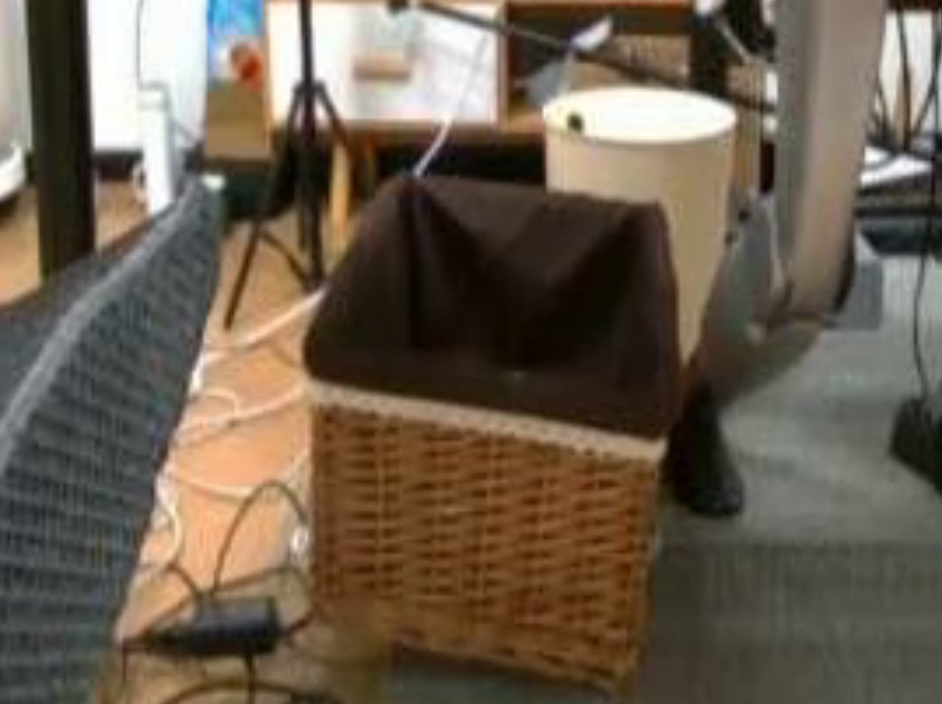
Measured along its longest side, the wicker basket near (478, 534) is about 286 millimeters.
